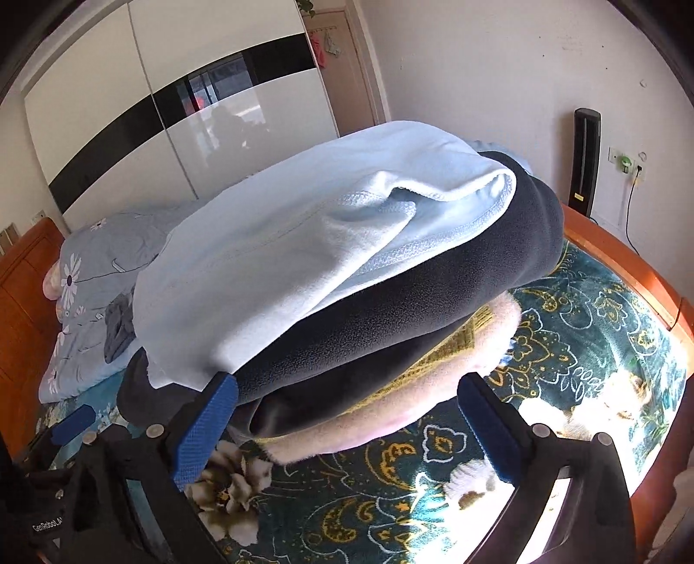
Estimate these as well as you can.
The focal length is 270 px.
Query: Estimate the distance between the camera and the crumpled grey garment at x=117, y=330. Use cm. Not visible? Then just say 'can't see it'.
Result: 52.7 centimeters.
Query: Which is nearer to us in this shot, the folded light blue garment at x=282, y=260 or the point at x=381, y=112? Not visible? Then just say 'can't see it'.
Result: The folded light blue garment at x=282, y=260.
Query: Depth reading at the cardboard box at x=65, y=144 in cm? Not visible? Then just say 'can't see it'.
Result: can't see it
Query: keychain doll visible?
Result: Nope.
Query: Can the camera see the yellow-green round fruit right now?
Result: Nope.
Query: Give the pixel coordinates of the dark grey fleece. Not visible? Then just say 'can't see it'.
Result: x=412, y=304
